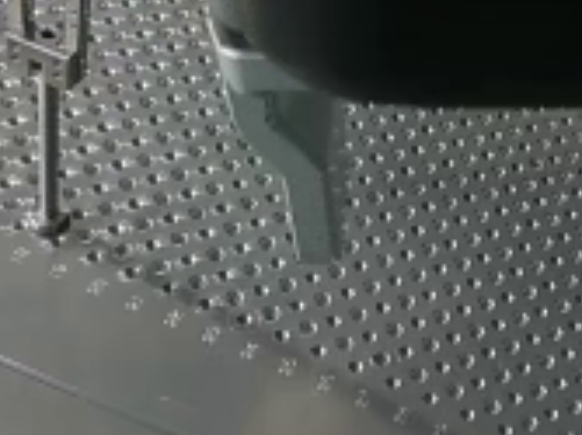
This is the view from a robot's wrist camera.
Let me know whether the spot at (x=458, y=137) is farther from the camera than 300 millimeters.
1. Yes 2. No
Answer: 1.
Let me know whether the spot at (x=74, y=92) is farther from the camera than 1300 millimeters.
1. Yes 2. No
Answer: 2.
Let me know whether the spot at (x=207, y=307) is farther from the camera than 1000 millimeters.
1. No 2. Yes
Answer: 1.
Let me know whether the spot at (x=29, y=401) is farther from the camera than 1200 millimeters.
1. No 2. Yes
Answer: 1.
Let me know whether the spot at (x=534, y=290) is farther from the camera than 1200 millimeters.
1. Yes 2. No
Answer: 2.
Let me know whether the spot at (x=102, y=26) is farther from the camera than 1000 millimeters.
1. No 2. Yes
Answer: 1.
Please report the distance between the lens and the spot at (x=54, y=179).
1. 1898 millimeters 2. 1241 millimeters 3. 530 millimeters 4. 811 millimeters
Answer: 3.
